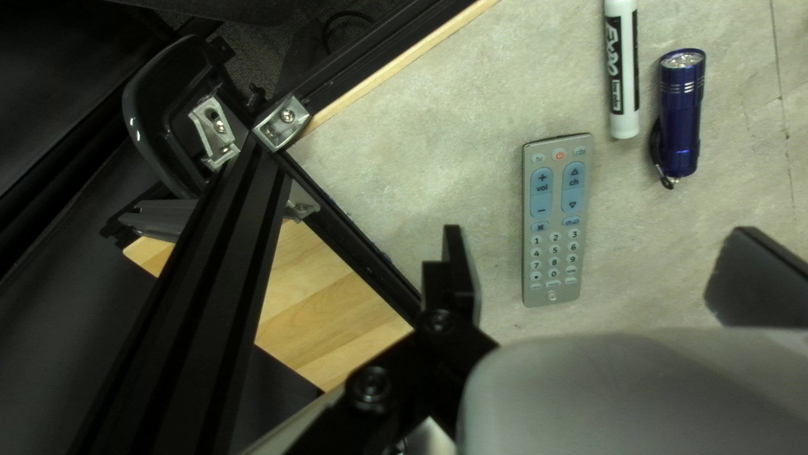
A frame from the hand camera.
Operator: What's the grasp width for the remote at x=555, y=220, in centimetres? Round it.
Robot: 5 cm
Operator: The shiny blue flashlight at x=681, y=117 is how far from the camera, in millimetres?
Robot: 296 mm
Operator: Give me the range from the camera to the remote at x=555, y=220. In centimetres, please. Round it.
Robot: 33 cm
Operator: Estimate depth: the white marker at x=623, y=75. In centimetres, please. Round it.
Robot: 28 cm
